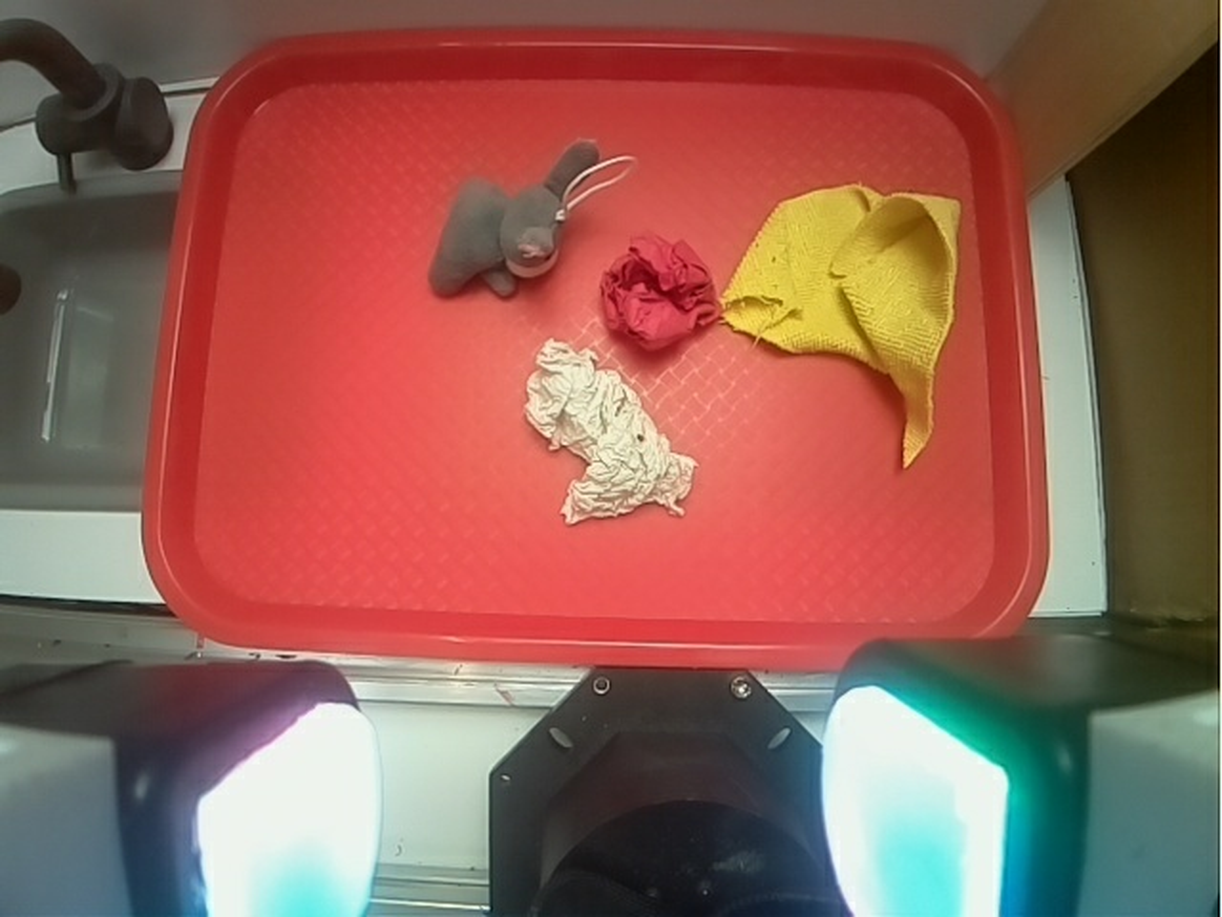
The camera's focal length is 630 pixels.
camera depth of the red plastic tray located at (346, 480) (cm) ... 29.6
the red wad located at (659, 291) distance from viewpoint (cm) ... 27.1
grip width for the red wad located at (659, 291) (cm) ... 5.0
